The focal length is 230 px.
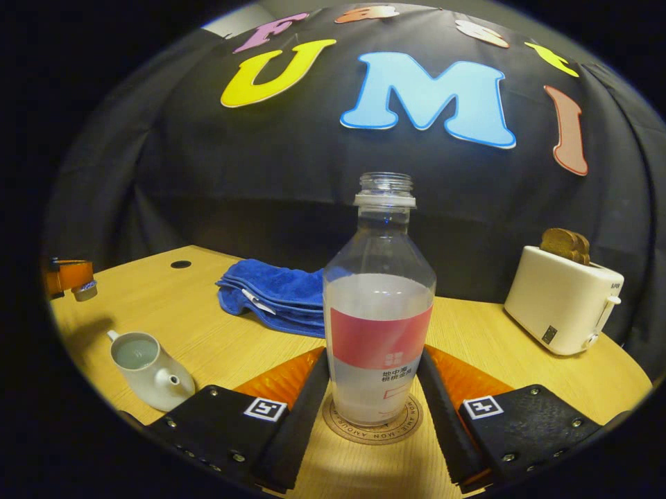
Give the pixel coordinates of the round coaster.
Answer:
(371, 434)

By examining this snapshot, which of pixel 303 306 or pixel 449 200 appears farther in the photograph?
pixel 449 200

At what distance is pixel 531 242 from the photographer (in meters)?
0.314

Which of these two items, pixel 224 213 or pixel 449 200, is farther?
pixel 224 213

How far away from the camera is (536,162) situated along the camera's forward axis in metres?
0.278

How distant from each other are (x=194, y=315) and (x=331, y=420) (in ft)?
0.865

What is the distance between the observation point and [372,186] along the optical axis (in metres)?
0.100

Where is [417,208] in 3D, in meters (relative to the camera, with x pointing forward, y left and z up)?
(0.380, -0.153, 0.087)

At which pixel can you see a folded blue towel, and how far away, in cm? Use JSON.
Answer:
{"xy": [274, 294], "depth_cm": 31.2}

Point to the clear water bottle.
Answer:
[379, 312]

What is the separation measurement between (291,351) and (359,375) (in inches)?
6.23

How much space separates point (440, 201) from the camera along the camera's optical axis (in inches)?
14.35

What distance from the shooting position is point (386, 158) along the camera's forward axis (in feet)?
1.251

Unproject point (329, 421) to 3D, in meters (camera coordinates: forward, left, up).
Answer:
(0.129, 0.011, -0.155)

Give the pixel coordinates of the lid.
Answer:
(85, 291)

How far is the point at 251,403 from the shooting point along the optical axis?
6.6cm

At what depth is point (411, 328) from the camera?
0.088m

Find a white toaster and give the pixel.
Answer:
(565, 298)

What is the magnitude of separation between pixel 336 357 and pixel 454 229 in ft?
1.181

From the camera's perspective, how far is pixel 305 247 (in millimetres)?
481

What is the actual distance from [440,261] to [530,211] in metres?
0.230

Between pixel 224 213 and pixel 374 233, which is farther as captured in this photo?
pixel 224 213

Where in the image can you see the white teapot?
(149, 371)
